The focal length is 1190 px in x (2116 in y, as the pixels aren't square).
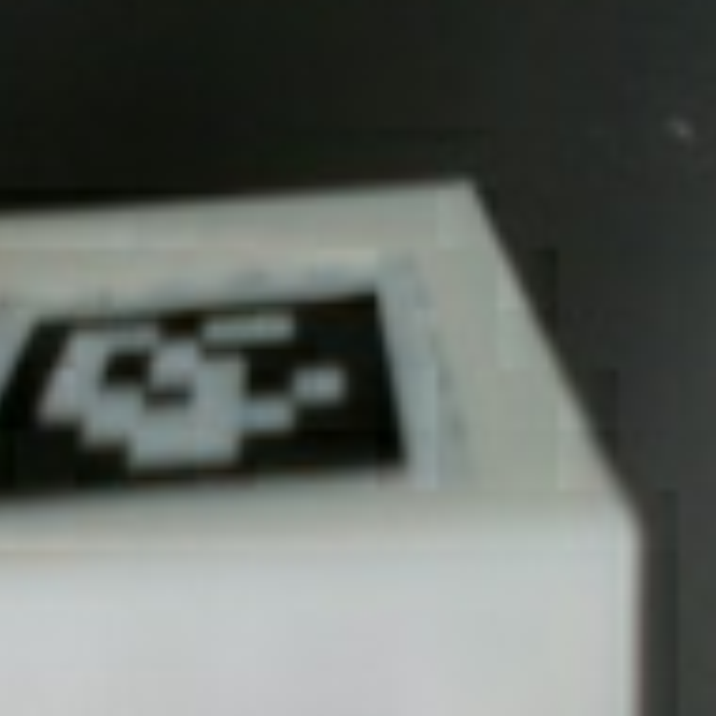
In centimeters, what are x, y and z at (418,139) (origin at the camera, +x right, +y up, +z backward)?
(0.7, 1.4, -13.8)

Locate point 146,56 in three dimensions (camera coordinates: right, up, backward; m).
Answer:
(-0.023, 0.019, -0.132)

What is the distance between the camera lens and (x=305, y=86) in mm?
135

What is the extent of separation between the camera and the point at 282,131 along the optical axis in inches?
5.31

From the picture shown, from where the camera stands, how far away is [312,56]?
0.14 metres

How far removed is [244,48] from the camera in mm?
133

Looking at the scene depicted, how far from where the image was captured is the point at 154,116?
0.13 m

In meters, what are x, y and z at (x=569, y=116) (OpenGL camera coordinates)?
(0.025, 0.016, -0.140)

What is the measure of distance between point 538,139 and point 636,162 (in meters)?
0.01

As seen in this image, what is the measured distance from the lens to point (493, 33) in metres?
0.14

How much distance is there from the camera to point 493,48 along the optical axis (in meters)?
0.14

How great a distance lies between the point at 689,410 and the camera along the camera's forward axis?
0.15 metres

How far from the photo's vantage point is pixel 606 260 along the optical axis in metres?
0.14
